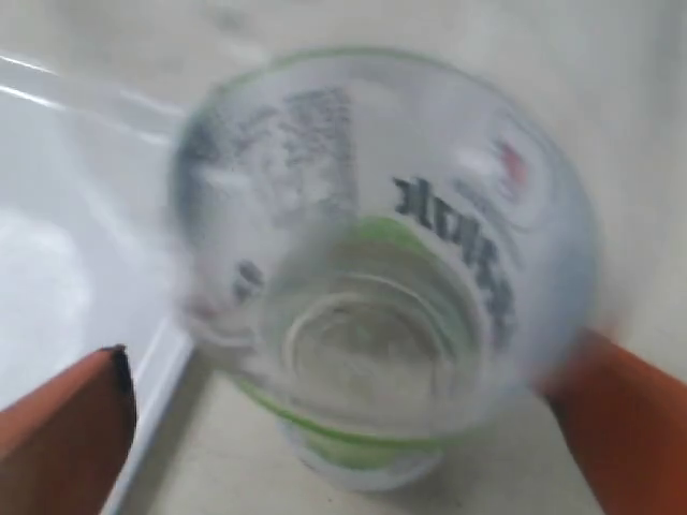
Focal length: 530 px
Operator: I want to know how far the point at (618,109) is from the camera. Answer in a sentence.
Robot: From the lens, the point at (618,109) is about 26.3 centimeters away.
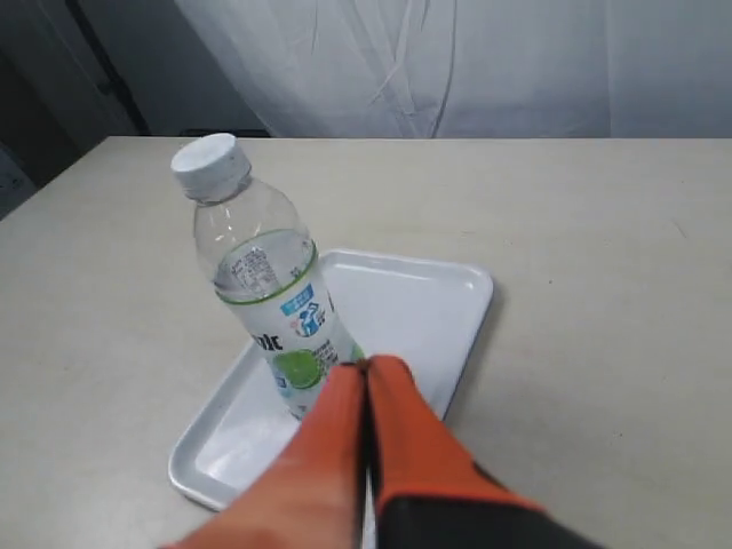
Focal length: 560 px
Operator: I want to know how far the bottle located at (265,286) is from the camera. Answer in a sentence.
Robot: From the lens, the bottle located at (265,286) is about 34.6 centimeters away.
